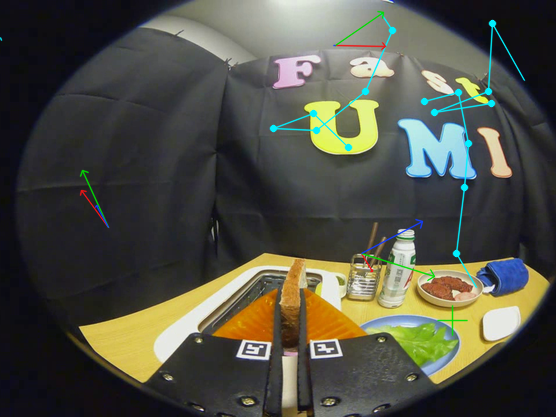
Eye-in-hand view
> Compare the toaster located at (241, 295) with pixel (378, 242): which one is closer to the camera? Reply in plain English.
the toaster located at (241, 295)
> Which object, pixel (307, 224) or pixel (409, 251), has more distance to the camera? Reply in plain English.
Pixel (307, 224), I'd say.
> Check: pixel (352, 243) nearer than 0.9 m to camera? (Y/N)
Y
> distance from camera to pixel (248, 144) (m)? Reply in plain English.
Its depth is about 0.807 m.
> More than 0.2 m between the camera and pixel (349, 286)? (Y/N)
Y
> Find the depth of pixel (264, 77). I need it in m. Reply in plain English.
The depth is 0.788 m.
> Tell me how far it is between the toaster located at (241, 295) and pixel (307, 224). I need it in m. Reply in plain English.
They're about 0.558 m apart.
